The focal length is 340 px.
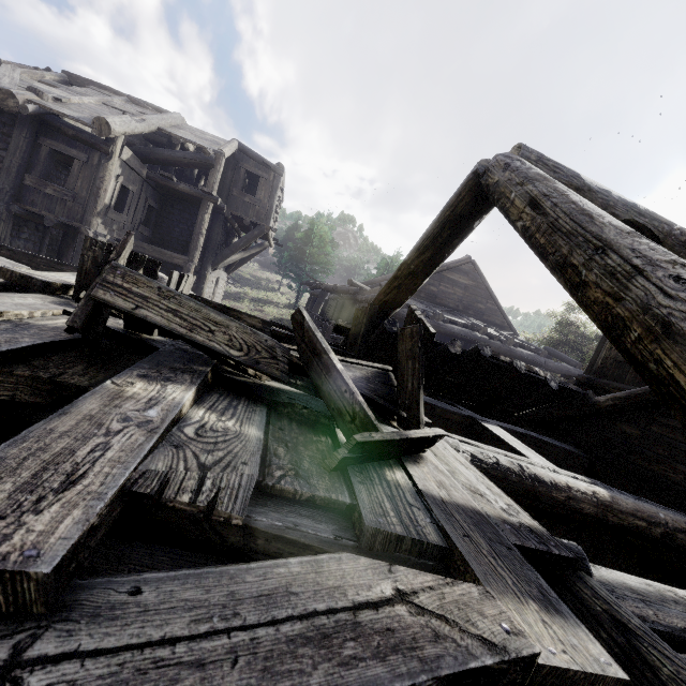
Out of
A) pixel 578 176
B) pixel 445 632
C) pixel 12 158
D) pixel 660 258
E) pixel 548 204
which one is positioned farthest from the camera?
pixel 12 158

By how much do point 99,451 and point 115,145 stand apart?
43.6ft

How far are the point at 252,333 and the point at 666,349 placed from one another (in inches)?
75.4

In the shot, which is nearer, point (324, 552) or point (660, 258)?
point (324, 552)

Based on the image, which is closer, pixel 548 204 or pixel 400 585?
pixel 400 585

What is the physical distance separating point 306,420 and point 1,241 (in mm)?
13407

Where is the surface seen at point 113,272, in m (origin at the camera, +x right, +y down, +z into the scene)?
(-1.16, -0.35, 1.72)

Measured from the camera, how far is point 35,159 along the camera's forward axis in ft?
34.2

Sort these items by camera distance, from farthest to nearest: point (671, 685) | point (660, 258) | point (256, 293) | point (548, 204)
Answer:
point (256, 293), point (548, 204), point (660, 258), point (671, 685)

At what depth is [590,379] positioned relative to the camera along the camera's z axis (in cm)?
940

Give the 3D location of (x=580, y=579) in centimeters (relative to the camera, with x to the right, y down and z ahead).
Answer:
(115, 115, 166)

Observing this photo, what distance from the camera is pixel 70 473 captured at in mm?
968

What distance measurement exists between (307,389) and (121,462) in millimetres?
1991

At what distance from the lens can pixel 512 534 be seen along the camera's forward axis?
166 centimetres

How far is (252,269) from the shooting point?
60969 millimetres

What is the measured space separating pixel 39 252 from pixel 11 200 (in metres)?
2.20

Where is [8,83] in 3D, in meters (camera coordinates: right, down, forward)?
(-9.91, -7.69, 10.15)

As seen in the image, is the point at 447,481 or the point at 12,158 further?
the point at 12,158

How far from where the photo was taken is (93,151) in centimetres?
1070

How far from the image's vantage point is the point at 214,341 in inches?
76.6

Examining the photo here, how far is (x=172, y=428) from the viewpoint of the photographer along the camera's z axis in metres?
1.44

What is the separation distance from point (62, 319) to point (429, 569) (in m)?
2.70

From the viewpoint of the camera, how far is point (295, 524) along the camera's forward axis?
1.25m
